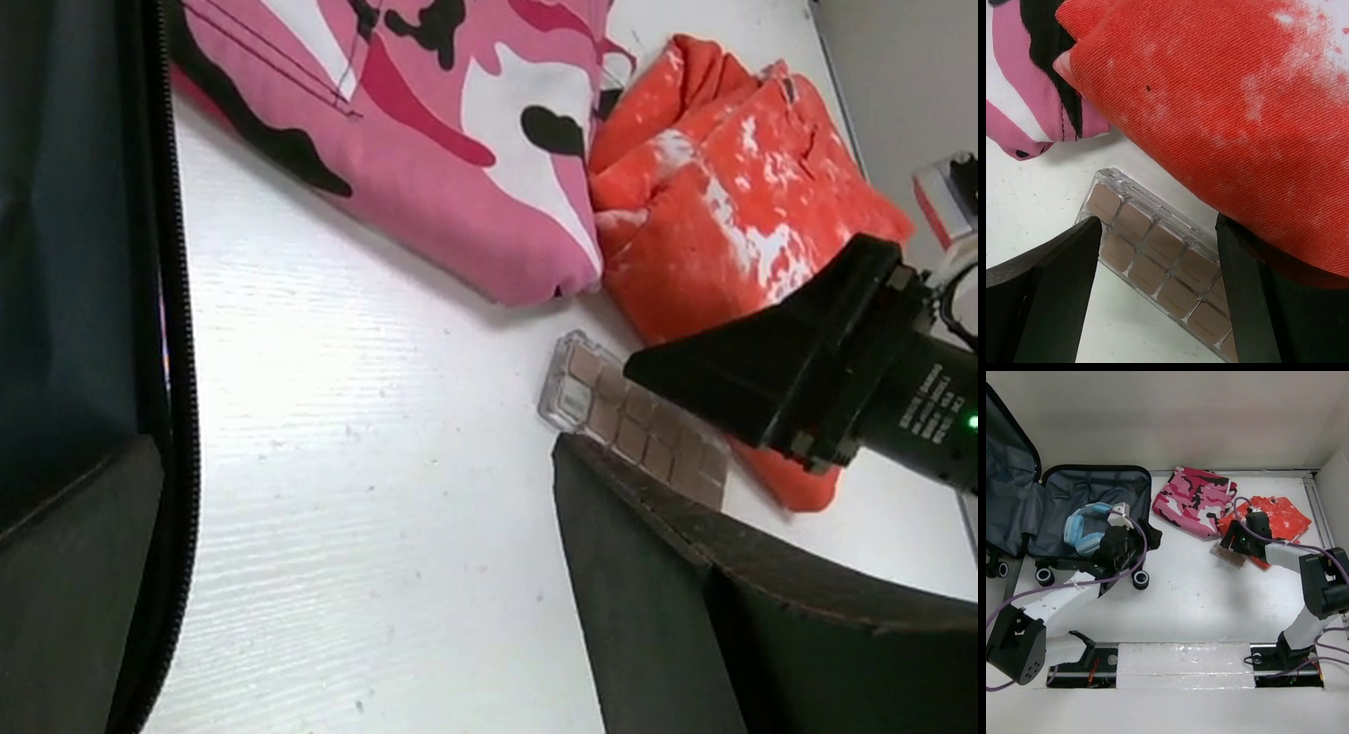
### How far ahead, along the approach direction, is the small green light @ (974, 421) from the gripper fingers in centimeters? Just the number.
9.6

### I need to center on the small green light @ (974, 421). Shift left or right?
right

